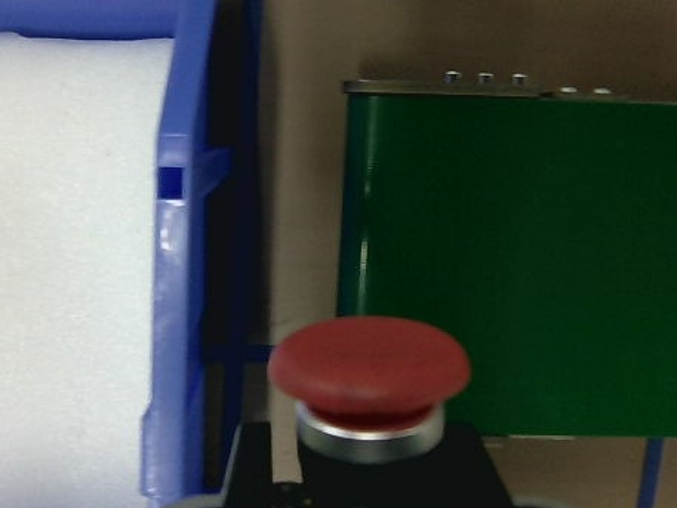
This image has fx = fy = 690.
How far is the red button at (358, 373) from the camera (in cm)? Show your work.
Real size ≈ 4.3 cm
Endpoints: (268, 373), (470, 373)
Size in pixels = 470 - 268 = 202 px
Distance = focal length * real size / size in pixels = 690 * 4.3 / 202 = 14.7 cm
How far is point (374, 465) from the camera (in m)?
0.13
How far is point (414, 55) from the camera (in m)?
0.35
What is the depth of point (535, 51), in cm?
35.4
